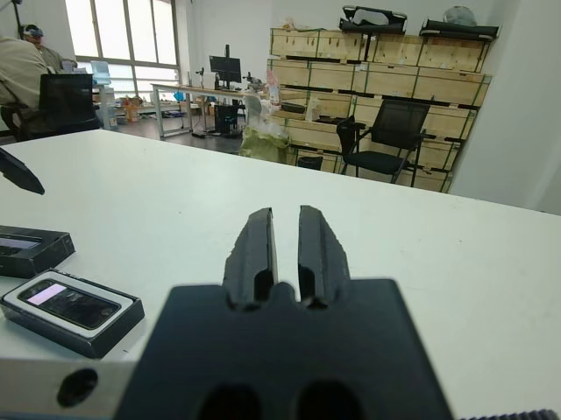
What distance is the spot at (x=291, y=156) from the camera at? About 2.80 m.
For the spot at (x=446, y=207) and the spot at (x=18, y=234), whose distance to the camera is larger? The spot at (x=446, y=207).
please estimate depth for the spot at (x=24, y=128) Estimated at 1.84 m.
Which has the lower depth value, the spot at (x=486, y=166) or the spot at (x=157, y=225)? The spot at (x=157, y=225).
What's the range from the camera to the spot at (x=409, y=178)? 2.42 m.
